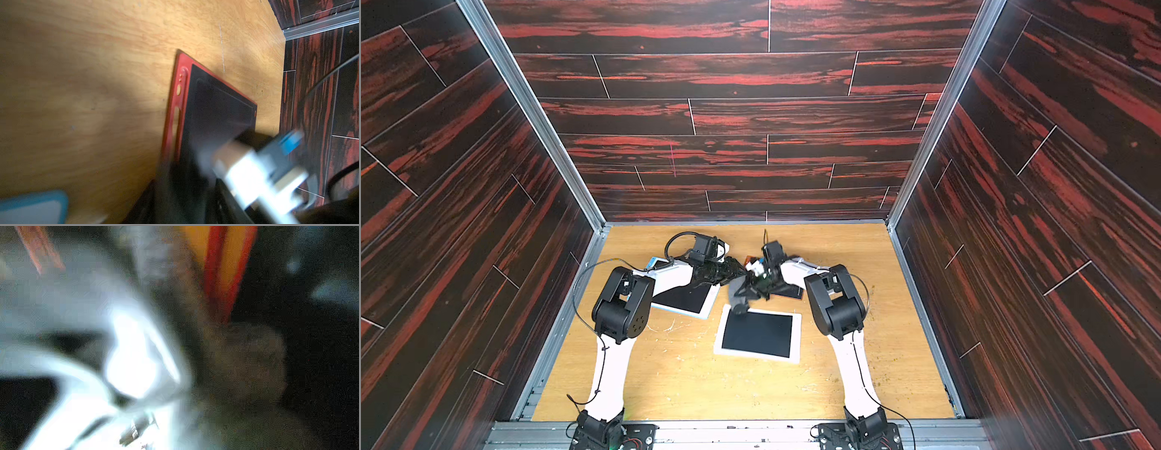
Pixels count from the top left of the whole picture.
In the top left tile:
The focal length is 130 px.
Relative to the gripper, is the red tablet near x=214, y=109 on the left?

nope

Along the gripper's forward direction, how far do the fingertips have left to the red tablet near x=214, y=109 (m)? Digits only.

0.068

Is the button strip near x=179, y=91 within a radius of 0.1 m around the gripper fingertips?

yep

